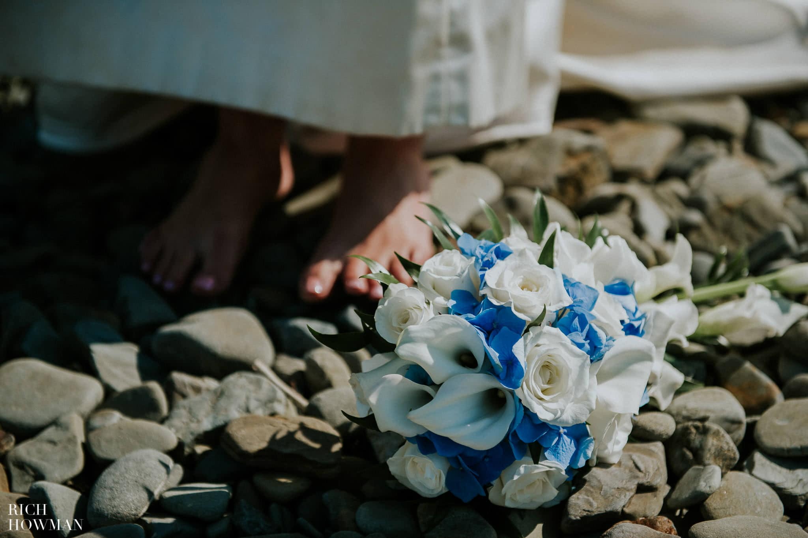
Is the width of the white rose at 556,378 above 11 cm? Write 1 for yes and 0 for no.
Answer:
0
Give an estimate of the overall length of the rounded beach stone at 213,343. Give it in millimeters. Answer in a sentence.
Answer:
The longest side of the rounded beach stone at 213,343 is approximately 98 mm.
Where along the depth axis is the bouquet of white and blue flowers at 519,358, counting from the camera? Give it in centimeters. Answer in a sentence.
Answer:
The distance from the camera to the bouquet of white and blue flowers at 519,358 is 67.3 cm.
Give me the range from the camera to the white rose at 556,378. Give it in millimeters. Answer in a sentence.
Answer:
The camera sees the white rose at 556,378 at a depth of 680 mm.
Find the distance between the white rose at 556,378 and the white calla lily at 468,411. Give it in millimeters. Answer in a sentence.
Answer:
The white calla lily at 468,411 lies at a distance from the white rose at 556,378 of about 59 mm.
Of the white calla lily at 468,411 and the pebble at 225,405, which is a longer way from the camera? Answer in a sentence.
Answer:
Between the white calla lily at 468,411 and the pebble at 225,405, the more distant from the lens is the pebble.
